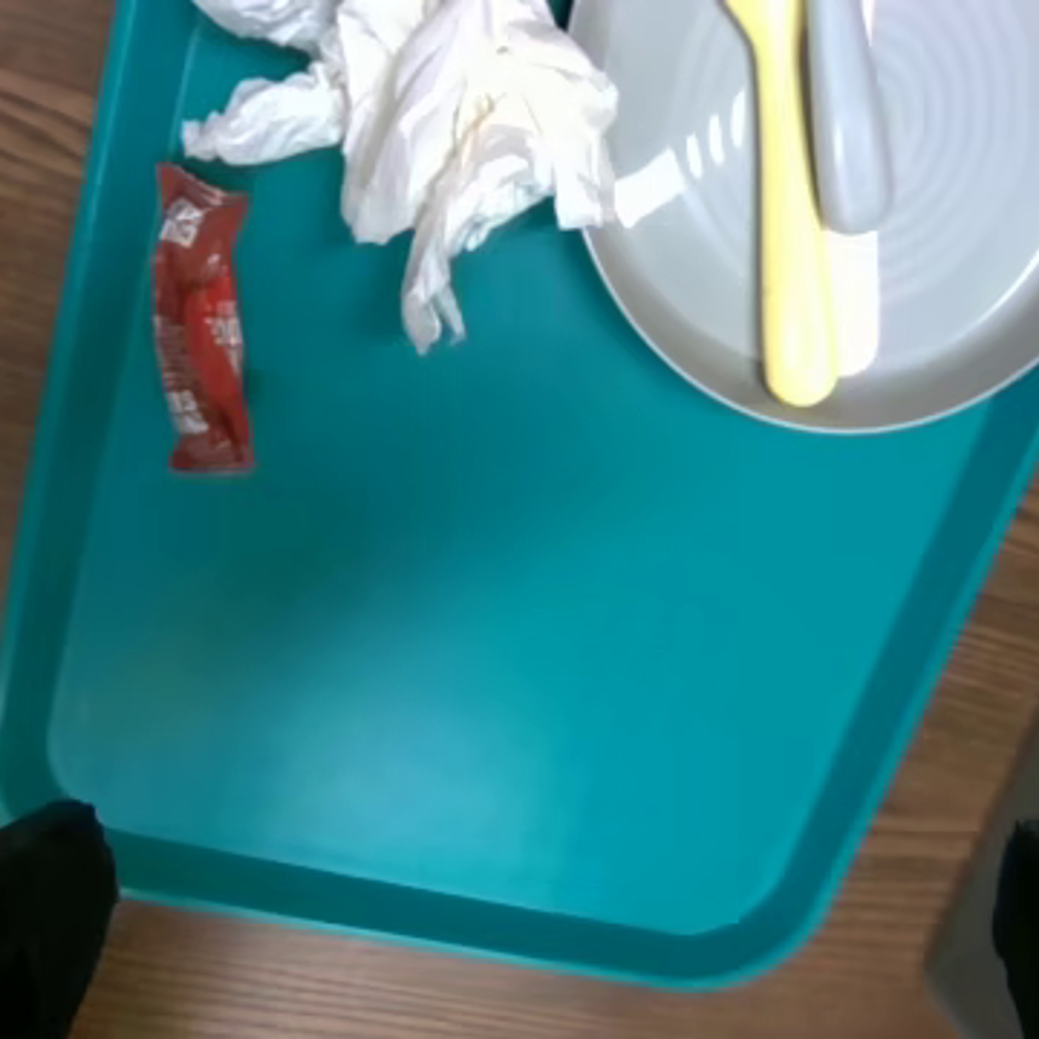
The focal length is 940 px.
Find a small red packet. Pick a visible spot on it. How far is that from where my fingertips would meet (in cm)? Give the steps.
Where the fingertips would meet: pixel (547, 854), depth ≈ 9.5 cm
Small red packet: pixel (203, 215), depth ≈ 25.6 cm
Ahead = object depth − fingertip depth = 25.6 − 9.5 = 16.1 cm
Right of the fingertips ≈ -9.6 cm
Down from the fingertips ≈ -11.8 cm
Distance = √(ahead² + right² + down²) = √(16.1² + (-9.6)² + (-11.8)²) = 22.1 cm
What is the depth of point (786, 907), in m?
0.363
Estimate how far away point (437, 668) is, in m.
0.322
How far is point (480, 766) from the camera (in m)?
0.336
